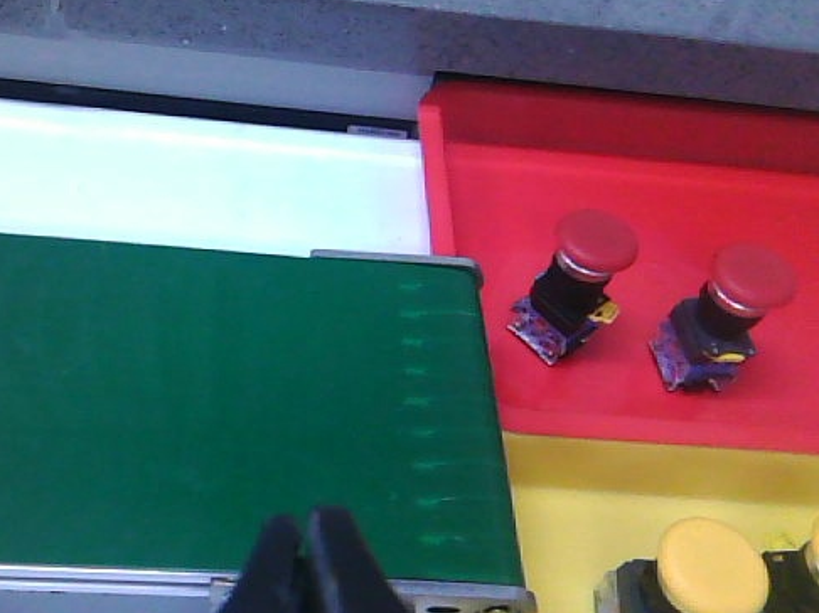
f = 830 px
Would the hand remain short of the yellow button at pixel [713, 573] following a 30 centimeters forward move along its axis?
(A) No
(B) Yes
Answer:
(A)
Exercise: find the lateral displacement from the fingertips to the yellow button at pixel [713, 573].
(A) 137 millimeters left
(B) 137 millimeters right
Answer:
(B)
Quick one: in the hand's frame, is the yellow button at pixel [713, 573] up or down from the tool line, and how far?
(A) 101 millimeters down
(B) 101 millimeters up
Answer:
(A)
